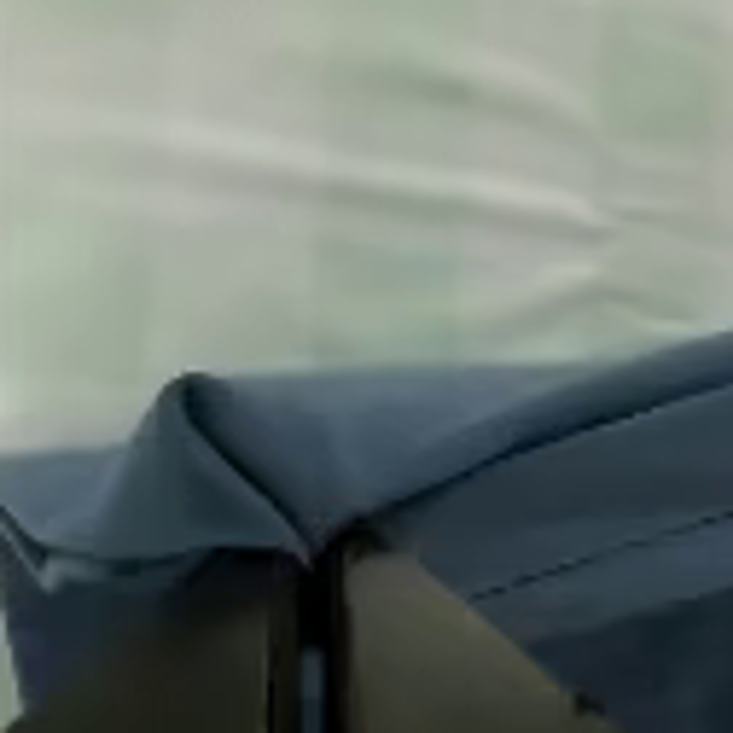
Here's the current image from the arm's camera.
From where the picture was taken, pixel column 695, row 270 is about 369 millimetres away.
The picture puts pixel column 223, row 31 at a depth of 311 millimetres.
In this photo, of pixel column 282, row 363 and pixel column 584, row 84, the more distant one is pixel column 584, row 84.
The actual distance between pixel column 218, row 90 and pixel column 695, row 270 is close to 138 millimetres.
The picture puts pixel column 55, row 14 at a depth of 290 millimetres.
